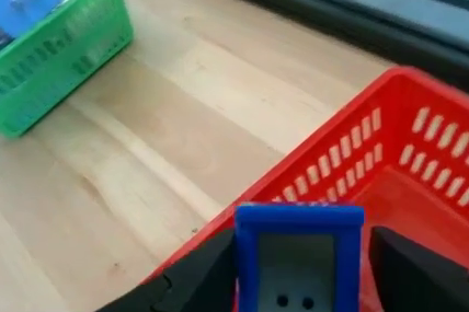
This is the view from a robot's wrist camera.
hmm, the green basket at [4, 96]... left of my hand or right?
Left, no doubt.
Is the red basket at [453, 177] inside 19 cm of the manipulator's finger tips?
Yep.
Which way should you move, and how far in each direction, so you point directly at the charger block at [299, 240] (cm)?
I'd say 0.4 cm to the left and 0.8 cm up.
How far does the hand have to reach forward to get level with the green basket at [4, 96] (cm)?
14.0 cm from the fingertips.
Give me the depth of the charger block at [299, 240]. Give it in cm.
Around 9.4 cm.
